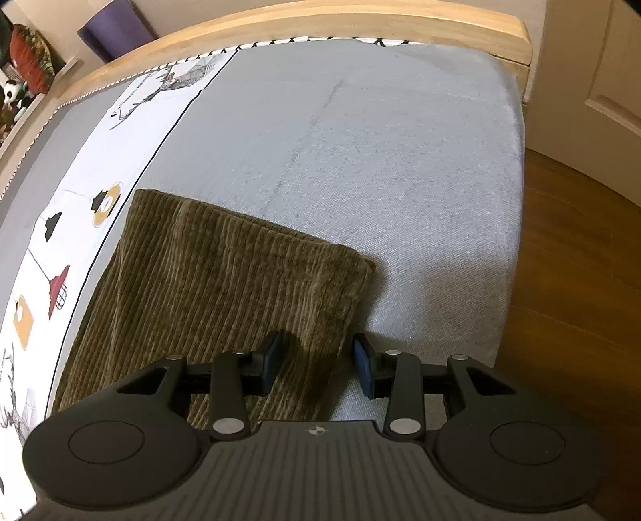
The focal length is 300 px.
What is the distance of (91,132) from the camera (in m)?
0.421

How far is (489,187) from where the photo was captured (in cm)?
16.6

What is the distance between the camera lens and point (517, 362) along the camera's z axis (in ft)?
1.381

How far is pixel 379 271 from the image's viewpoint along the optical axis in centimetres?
16.8

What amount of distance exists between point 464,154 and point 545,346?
454mm

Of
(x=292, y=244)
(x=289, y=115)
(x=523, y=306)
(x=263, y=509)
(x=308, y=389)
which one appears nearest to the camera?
(x=263, y=509)

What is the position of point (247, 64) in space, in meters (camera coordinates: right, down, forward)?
(-0.087, -0.252, 0.301)

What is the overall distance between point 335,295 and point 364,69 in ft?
0.732

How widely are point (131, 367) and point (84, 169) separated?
15.20 inches

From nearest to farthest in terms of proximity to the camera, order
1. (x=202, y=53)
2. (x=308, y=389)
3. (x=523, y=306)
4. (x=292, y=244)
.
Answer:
1. (x=308, y=389)
2. (x=292, y=244)
3. (x=202, y=53)
4. (x=523, y=306)

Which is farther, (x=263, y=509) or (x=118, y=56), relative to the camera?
(x=118, y=56)

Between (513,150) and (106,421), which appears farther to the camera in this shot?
(513,150)

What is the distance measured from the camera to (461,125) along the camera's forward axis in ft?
0.611

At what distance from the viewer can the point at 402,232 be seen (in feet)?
0.565

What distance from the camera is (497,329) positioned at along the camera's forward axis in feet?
0.457

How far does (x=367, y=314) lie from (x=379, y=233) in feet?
0.161

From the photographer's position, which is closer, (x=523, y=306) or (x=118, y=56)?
(x=523, y=306)

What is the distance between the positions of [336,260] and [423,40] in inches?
10.40

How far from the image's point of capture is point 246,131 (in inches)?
9.71

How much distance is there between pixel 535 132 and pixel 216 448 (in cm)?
74.0

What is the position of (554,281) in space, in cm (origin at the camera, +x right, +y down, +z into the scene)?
(45.6, 2.7, 44.5)

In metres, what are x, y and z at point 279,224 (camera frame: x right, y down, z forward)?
(-0.026, -0.029, 0.198)

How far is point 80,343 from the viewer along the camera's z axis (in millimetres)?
206
